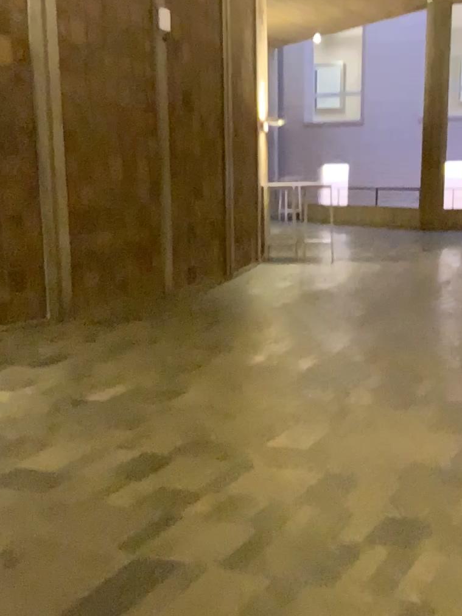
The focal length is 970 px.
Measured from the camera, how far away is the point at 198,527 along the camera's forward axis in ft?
12.9

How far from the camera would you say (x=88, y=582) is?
341 cm

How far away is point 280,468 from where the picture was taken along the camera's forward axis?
4.66 m

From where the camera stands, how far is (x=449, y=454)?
4.83m

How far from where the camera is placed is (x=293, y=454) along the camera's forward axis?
16.0ft

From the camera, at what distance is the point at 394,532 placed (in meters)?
3.84
